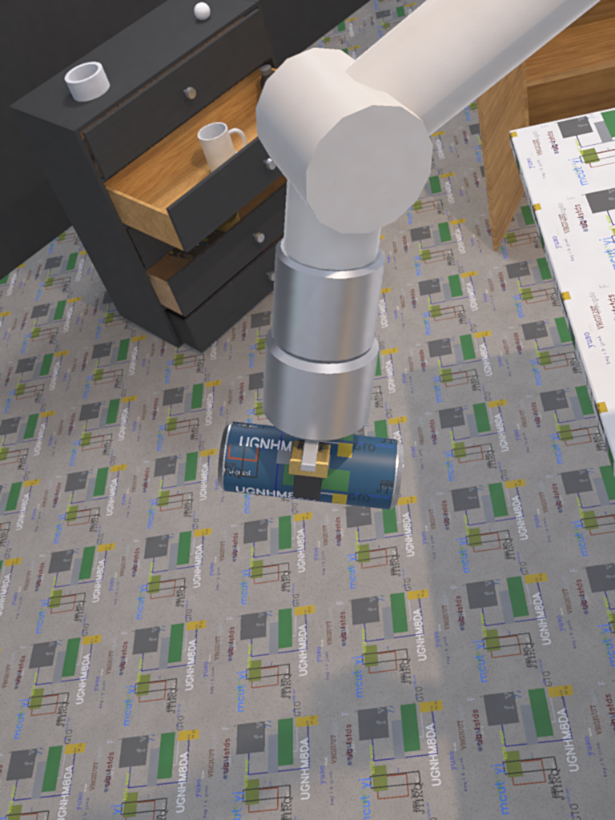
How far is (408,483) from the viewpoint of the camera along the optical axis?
2067mm

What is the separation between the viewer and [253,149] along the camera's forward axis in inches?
84.28

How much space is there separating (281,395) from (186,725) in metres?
1.376

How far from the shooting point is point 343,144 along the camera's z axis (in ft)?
1.596

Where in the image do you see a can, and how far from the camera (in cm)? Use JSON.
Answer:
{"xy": [349, 469], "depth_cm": 65.1}

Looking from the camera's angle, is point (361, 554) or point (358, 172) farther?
point (361, 554)

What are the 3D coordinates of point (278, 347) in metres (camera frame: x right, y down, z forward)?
(-0.019, -0.041, 0.597)

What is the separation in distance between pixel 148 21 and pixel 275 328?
6.740 feet

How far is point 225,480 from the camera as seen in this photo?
660 mm

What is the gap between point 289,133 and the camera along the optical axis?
508mm

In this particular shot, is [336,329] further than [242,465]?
No

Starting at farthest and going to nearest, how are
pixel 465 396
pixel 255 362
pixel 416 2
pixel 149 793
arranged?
pixel 416 2 > pixel 255 362 > pixel 465 396 > pixel 149 793

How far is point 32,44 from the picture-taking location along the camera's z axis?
2.770 m

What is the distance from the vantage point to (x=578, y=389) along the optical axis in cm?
212.9

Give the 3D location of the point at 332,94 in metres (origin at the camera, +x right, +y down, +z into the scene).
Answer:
(0.014, -0.173, 0.494)

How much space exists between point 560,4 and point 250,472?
1.183 ft

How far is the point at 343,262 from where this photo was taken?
547mm

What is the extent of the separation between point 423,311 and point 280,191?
515 millimetres
